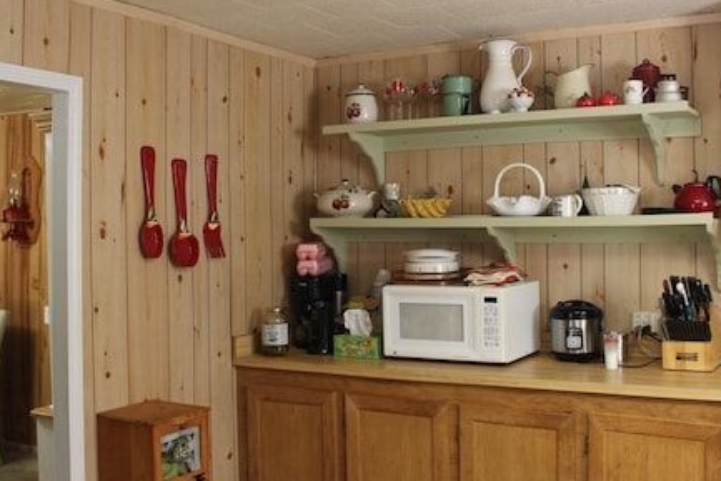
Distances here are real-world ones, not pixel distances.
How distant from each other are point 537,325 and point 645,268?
1.61 feet

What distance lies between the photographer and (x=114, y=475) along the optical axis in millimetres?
3185

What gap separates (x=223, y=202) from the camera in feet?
12.6

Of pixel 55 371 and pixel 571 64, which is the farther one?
pixel 571 64

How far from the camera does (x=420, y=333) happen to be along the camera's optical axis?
3693 millimetres

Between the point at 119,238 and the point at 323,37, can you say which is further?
the point at 323,37

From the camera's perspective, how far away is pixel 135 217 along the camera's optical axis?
3362mm

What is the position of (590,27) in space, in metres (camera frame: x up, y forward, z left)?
(0.87, 3.74, -0.94)

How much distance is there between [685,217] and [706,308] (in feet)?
1.13

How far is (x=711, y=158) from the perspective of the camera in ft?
11.7

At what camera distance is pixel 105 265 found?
3236 mm

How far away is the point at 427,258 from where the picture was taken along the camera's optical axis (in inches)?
149

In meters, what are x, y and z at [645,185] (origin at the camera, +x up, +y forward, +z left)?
(0.22, 3.70, -1.15)

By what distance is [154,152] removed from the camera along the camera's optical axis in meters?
3.42

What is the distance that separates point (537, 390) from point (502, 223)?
719mm

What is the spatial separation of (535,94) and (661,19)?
1.91ft

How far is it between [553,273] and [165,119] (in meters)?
1.71

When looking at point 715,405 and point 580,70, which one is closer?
point 715,405

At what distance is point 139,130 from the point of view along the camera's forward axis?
3375 millimetres

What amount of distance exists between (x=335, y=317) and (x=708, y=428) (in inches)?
64.5

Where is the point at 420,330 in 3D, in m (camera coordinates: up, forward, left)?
(-0.36, 3.69, -0.24)
